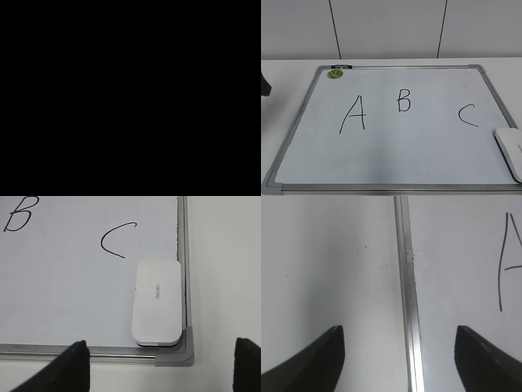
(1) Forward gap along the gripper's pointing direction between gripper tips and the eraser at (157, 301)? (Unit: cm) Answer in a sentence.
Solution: The gripper's remaining advance to be level with the eraser at (157, 301) is 22.1 centimetres.
